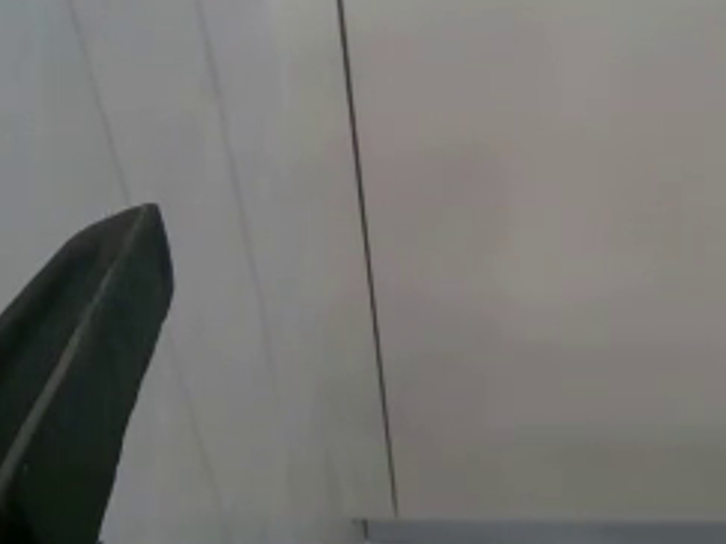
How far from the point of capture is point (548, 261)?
0.54 metres

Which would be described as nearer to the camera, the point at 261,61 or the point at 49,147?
the point at 49,147

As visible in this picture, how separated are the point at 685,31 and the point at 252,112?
206 mm

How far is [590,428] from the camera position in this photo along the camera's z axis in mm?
631

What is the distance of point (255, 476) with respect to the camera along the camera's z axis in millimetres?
437

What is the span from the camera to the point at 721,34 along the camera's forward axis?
0.45 meters

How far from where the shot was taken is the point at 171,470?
326mm

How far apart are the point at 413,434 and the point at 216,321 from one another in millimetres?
299

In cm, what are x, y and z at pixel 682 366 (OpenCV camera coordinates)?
(20.0, 5.8, 58.8)

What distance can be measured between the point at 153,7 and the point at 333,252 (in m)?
0.26

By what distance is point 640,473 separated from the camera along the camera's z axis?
65.7 centimetres

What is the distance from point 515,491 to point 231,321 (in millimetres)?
354

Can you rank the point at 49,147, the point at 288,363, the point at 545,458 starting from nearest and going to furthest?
the point at 49,147 < the point at 288,363 < the point at 545,458

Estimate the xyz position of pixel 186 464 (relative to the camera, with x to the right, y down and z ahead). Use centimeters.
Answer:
(-6.0, 6.6, 34.3)

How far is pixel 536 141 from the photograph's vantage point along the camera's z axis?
49.3 centimetres

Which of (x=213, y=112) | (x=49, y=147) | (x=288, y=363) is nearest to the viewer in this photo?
(x=49, y=147)

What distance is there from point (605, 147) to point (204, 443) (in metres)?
0.26

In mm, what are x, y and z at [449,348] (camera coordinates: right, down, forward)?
(54, 46, 590)

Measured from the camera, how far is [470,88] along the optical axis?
0.48 metres

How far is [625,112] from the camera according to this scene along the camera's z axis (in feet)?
1.57

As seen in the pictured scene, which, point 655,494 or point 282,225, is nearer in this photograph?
point 282,225

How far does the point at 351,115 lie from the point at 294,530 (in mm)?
219
